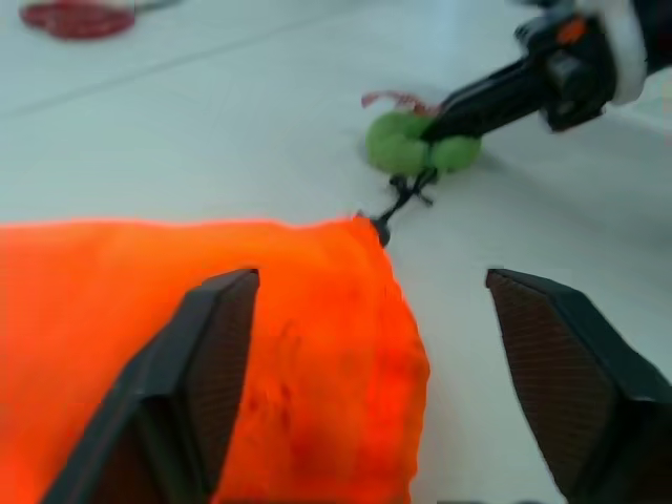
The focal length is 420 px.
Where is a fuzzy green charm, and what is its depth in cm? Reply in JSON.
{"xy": [397, 151], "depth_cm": 24.2}
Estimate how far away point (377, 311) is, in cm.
15.3
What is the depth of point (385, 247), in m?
0.20
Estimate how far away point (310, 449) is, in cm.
11.9
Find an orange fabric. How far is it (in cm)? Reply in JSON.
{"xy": [330, 424], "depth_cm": 12.4}
